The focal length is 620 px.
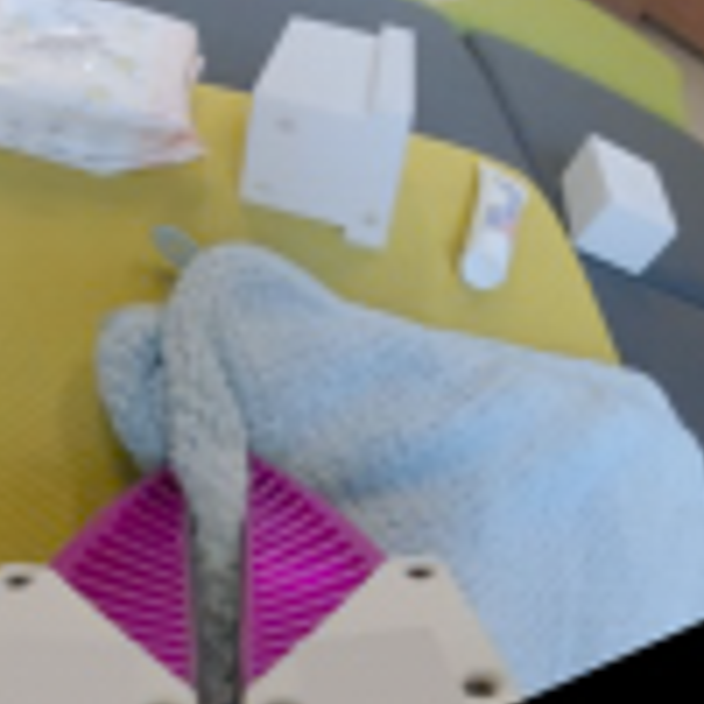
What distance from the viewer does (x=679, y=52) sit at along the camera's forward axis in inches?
155.23

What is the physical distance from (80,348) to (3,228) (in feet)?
0.234

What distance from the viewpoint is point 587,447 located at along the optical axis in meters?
0.240

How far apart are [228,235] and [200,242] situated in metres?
0.016

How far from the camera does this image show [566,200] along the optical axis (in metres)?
0.534

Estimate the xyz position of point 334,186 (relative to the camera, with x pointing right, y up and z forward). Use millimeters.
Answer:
(-7, 78, 288)

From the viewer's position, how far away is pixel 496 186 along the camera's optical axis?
1.208 ft

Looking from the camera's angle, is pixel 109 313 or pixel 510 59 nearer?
pixel 109 313

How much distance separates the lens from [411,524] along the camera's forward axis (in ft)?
0.640

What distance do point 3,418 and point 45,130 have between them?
0.482 feet

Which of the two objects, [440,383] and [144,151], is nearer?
[440,383]

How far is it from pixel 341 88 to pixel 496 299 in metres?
0.140

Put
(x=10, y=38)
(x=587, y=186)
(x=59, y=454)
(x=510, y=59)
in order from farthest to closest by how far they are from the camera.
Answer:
(x=510, y=59)
(x=587, y=186)
(x=10, y=38)
(x=59, y=454)

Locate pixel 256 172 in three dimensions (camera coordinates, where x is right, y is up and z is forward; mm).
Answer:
(-45, 86, 285)

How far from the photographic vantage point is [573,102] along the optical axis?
0.732m

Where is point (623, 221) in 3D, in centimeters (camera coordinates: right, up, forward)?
(23.5, 9.5, 47.8)

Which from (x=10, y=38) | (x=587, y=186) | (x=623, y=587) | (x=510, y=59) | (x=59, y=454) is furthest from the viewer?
(x=510, y=59)

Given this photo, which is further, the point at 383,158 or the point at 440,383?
the point at 383,158

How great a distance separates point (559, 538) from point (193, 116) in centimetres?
28.7

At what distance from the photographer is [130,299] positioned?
0.236m

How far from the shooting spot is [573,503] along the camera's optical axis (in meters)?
0.226

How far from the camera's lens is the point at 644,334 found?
46.0 cm

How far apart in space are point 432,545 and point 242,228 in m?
0.172
